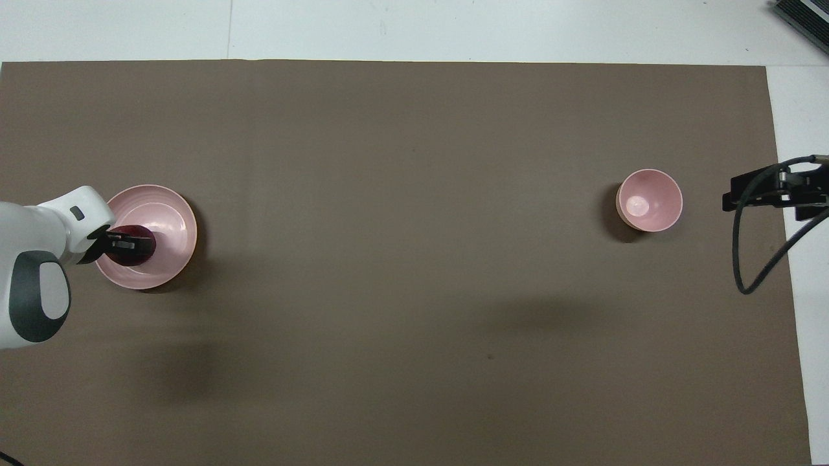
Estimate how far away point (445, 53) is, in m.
0.94
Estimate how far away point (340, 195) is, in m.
0.89
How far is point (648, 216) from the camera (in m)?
0.89
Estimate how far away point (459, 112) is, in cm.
92.2
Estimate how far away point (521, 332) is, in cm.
85.7
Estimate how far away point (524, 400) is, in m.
0.85
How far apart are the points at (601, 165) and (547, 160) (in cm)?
11.0
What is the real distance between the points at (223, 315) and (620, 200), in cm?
80.4
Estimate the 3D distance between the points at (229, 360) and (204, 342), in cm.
5.8
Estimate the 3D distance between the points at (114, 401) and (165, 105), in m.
0.58
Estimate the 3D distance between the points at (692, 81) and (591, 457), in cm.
78.5
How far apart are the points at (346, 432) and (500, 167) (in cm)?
59.2
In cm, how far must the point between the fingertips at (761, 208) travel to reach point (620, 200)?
33.6
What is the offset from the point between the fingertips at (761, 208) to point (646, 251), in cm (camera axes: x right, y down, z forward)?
4.0, 6.7, 34.5
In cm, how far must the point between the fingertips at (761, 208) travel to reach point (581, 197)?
36.7
